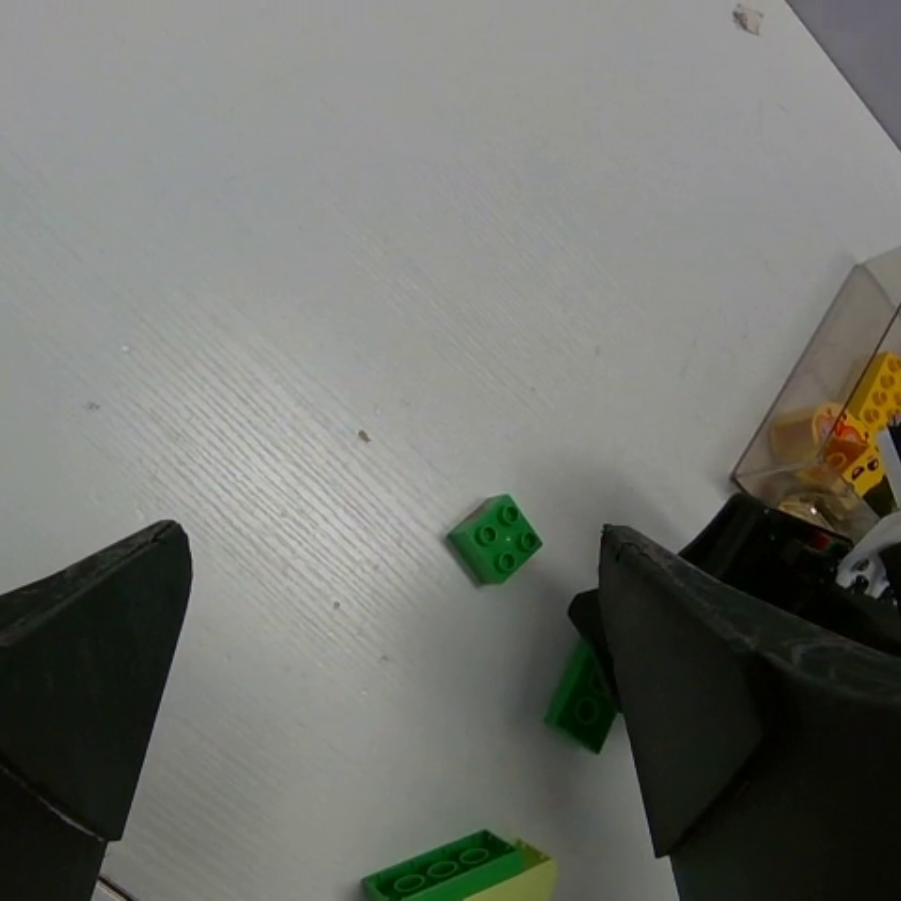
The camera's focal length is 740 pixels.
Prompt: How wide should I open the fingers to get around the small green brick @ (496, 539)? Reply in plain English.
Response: Width-wise, the small green brick @ (496, 539) comes in at 3.6 centimetres.

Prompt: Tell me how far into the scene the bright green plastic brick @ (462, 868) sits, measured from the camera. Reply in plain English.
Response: The distance between the lens and the bright green plastic brick @ (462, 868) is 32.7 centimetres.

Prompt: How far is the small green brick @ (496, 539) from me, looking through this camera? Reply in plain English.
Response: From the look of it, the small green brick @ (496, 539) is 35.0 centimetres from the camera.

